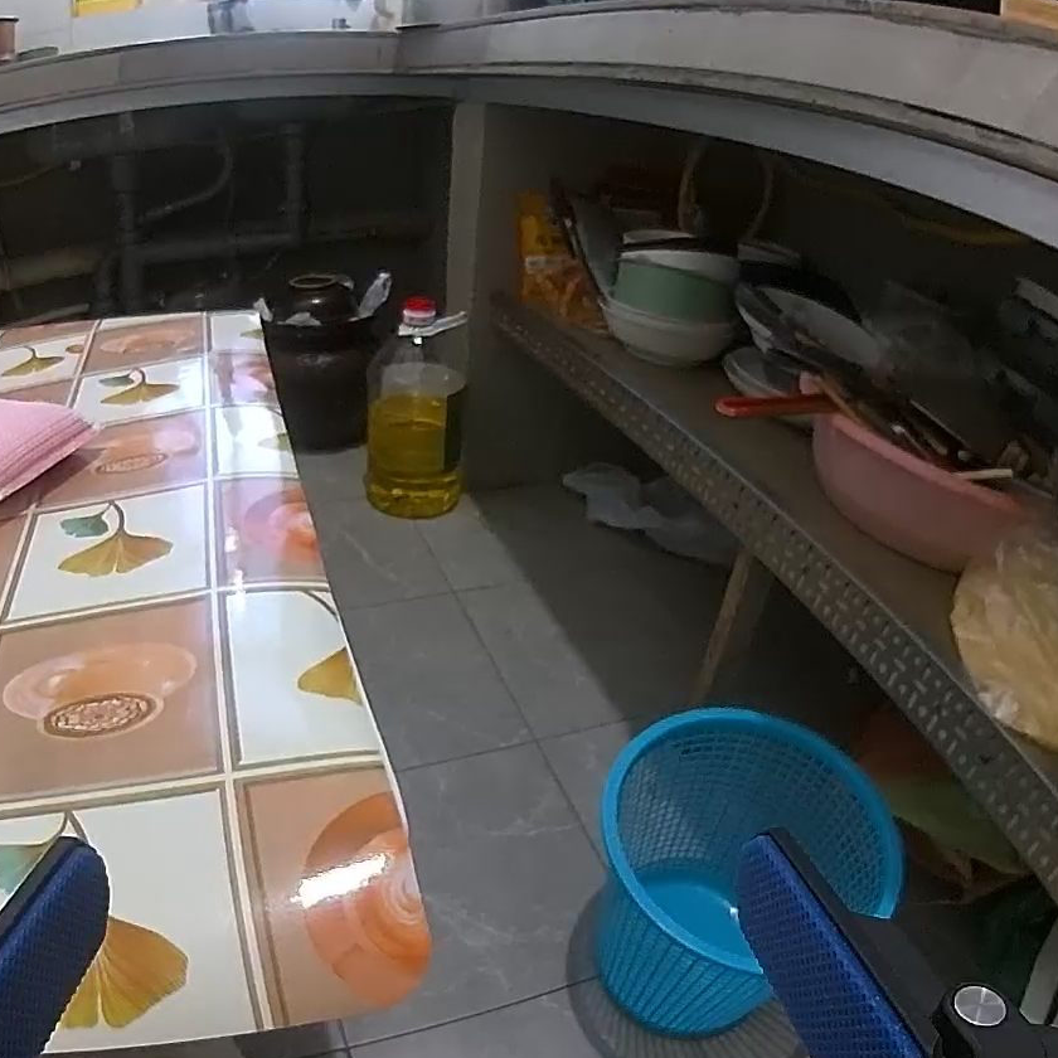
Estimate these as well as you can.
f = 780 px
### Exceeds 0.3 m in width: the oil bottle at (413,427)? Answer in JSON.
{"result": false}

### From the camera, how far is the oil bottle at (413,427), in m? Answer in JSON.
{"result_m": 1.198}

### I want to know how far the cluttered shelf at (848,585) is from the oil bottle at (413,427). Measure in m. Answer in JSON.
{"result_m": 0.793}

